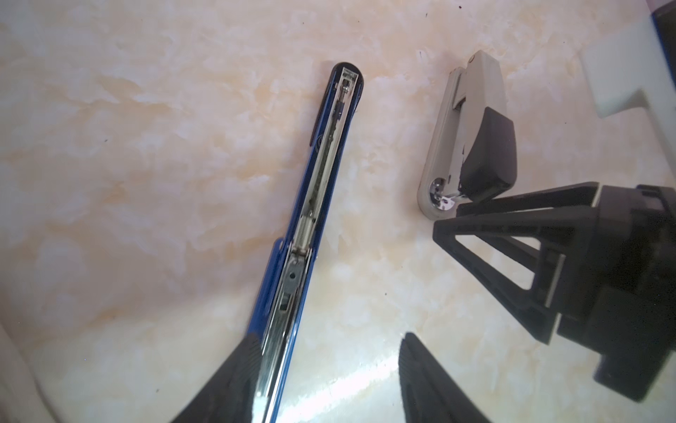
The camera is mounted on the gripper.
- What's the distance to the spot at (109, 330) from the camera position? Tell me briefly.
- It's 5.8 in away.
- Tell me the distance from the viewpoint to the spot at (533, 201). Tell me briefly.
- Somewhere near 6.1 in.
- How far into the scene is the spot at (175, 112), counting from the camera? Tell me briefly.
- Its depth is about 6.9 in.
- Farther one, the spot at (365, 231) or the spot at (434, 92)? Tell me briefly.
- The spot at (434, 92) lies farther out.
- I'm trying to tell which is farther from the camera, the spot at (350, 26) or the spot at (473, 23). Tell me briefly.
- It's the spot at (473, 23).
